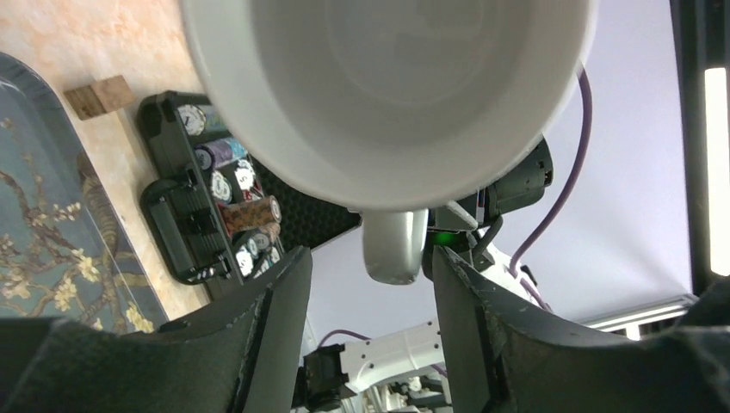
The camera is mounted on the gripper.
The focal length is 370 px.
Please report the distance between the lens and the surface at x=124, y=316.
(a) 18.9 centimetres
(b) 127.6 centimetres
(c) 35.7 centimetres
(d) 67.5 centimetres
Answer: c
Report the depth value at the surface at x=189, y=181.
(a) 45.8 centimetres
(b) 208.8 centimetres
(c) 445.9 centimetres
(d) 97.8 centimetres
Answer: a
What's the distance from my viewpoint to the surface at x=382, y=95?
(a) 8.2 centimetres
(b) 13.3 centimetres
Answer: b
Hey, which is nearer the camera, the surface at x=287, y=394 or the surface at x=91, y=86?
(a) the surface at x=91, y=86
(b) the surface at x=287, y=394
Answer: b
Q: distance between the surface at x=189, y=181 and the surface at x=46, y=49?
(a) 18.1 centimetres
(b) 2.9 centimetres
(c) 9.9 centimetres
(d) 5.4 centimetres
Answer: a
dist the surface at x=287, y=394 to the surface at x=382, y=95?
(a) 10.1 centimetres
(b) 20.6 centimetres
(c) 41.9 centimetres
(d) 5.0 centimetres
Answer: a
How far into the scene is the surface at x=46, y=49, counting from the camera?
(a) 35.6 centimetres
(b) 284.4 centimetres
(c) 142.3 centimetres
(d) 71.2 centimetres
Answer: a
Please report the distance between the lens and the surface at x=127, y=243.
(a) 17.7 centimetres
(b) 36.9 centimetres
(c) 25.6 centimetres
Answer: b
